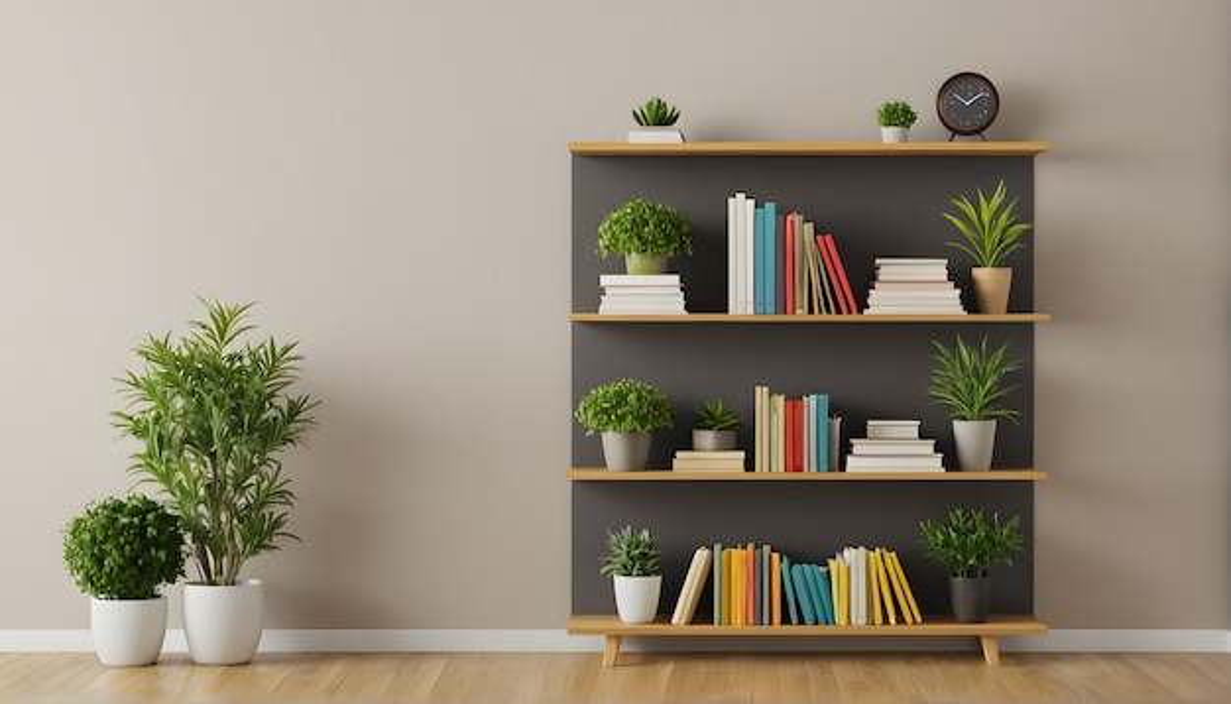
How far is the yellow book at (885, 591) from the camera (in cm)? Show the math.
Endpoints: (876, 549), (892, 625)
True size ≈ 24.8 cm
Apparent size = √((892 − 876)² + (625 − 549)²) = 78 px
Focal length ≈ 1620 px
Distance from the camera = focal length × true size ÷ apparent size = 1620 × 24.8 ÷ 78 = 515.1 cm
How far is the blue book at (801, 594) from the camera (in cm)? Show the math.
Endpoints: (795, 563), (810, 625)
True size ≈ 20.1 cm
Apparent size = √((810 − 795)² + (625 − 563)²) = 64 px
Distance from the camera = focal length × true size ÷ apparent size = 1620 × 20.1 ÷ 64 = 508.8 cm
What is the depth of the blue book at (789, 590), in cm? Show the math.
Endpoints: (782, 556), (795, 625)
True size ≈ 22.4 cm
Apparent size = √((795 − 782)² + (625 − 556)²) = 70 px
Distance from the camera = focal length × true size ÷ apparent size = 1620 × 22.4 ÷ 70 = 518.4 cm
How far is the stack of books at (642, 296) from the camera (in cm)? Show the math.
Endpoints: (600, 295), (685, 294)
True size ≈ 27.1 cm
Apparent size = √((685 − 600)² + (295 − 294)²) = 85 px
Distance from the camera = focal length × true size ÷ apparent size = 1620 × 27.1 ÷ 85 = 516.5 cm
